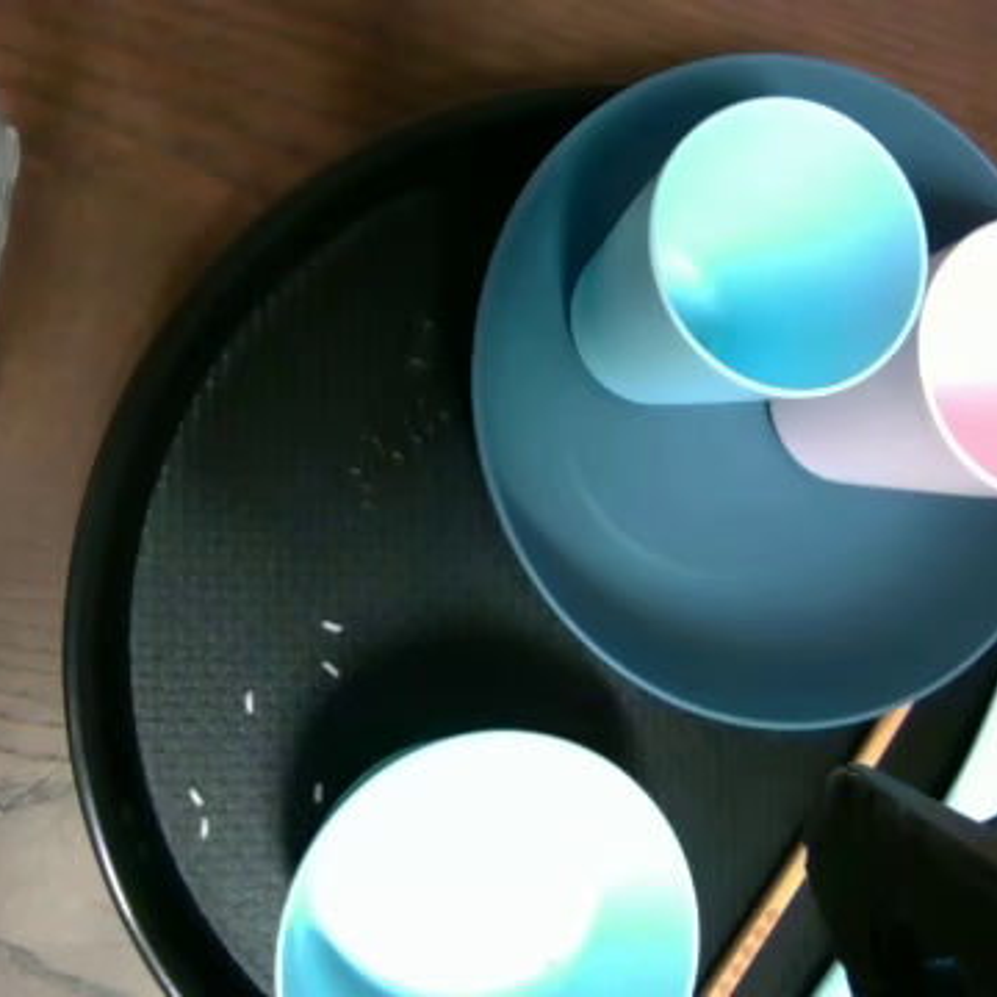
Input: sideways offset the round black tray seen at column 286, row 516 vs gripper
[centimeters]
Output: 3.2 centimeters left to line up with the round black tray seen at column 286, row 516.
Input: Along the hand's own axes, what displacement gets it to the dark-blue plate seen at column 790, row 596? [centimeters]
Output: Measured from the fingertips in the end effector's frame, the dark-blue plate seen at column 790, row 596 lies 13.6 centimeters right, 9.1 centimeters down and 18.8 centimeters forward.
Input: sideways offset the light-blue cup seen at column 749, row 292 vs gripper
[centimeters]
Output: 11.1 centimeters right to line up with the light-blue cup seen at column 749, row 292.
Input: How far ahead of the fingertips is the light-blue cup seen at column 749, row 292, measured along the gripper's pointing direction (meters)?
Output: I'd say 0.205 meters.
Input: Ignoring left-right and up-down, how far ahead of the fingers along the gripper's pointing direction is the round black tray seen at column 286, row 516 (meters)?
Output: 0.182 meters.
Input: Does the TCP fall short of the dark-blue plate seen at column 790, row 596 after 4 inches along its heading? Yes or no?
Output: Yes.
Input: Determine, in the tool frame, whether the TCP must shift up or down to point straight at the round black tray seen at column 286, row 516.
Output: In the tool frame, pointing straight at the round black tray seen at column 286, row 516 requires the gripper to move down.
